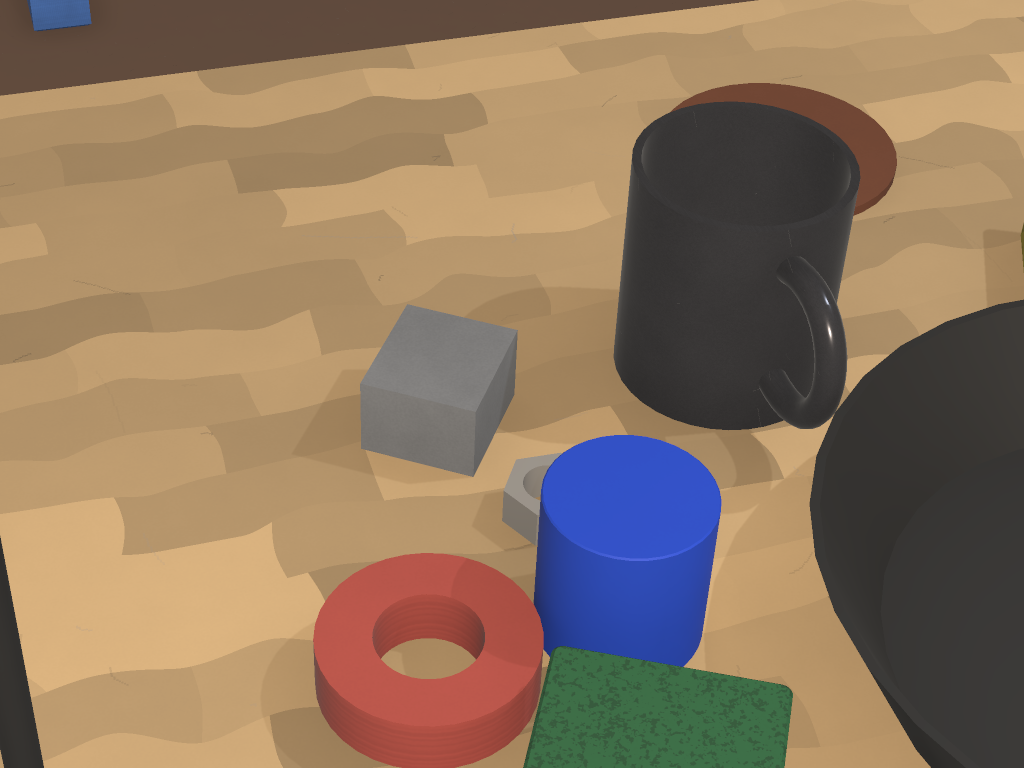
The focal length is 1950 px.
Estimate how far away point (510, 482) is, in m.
0.609
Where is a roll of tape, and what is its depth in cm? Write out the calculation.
Pixel: (428, 707)
Edge pixels: (314, 660), (541, 660)
Apparent span = 541 − 314 = 227 px
True span ≈ 6.3 cm
Distance = focal length × true span / apparent span = 1950 × 6.3 / 227 = 54.1 cm
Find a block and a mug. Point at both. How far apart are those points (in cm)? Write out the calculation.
Block: pixel (438, 390), depth ≈ 61.8 cm
Mug: pixel (736, 283), depth ≈ 61.1 cm
Gap across the image ≈ 9.9 cm
Depth gap = 61.8 − 61.1 = 0.7 cm
Distance = √(gap across the image² + depth gap²) = √(9.9² + 0.7²) = 9.9 cm
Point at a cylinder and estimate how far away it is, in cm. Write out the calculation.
Pixel: (626, 549)
Edge pixels: (619, 655), (635, 435)
Apparent span = √((635 − 619)² + (655 − 435)²) = 221 px
True span ≈ 6.4 cm
Distance = focal length × true span / apparent span = 1950 × 6.4 / 221 = 56.5 cm
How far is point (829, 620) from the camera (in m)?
0.588
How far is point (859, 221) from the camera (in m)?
0.745
